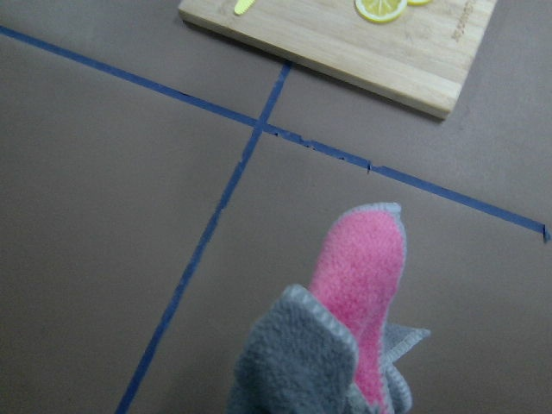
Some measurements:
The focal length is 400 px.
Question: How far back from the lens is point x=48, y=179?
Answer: About 0.430 metres.

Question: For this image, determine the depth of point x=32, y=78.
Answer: I'd estimate 0.464 metres.

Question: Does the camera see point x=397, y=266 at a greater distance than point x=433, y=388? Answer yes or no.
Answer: No.

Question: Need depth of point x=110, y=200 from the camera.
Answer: It's 0.421 metres away.

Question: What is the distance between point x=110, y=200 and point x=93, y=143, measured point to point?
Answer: Roughly 0.071 metres.

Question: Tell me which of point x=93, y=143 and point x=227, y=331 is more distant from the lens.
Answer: Point x=93, y=143 is further away.

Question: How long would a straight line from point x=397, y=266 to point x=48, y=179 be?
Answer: Around 0.394 metres.

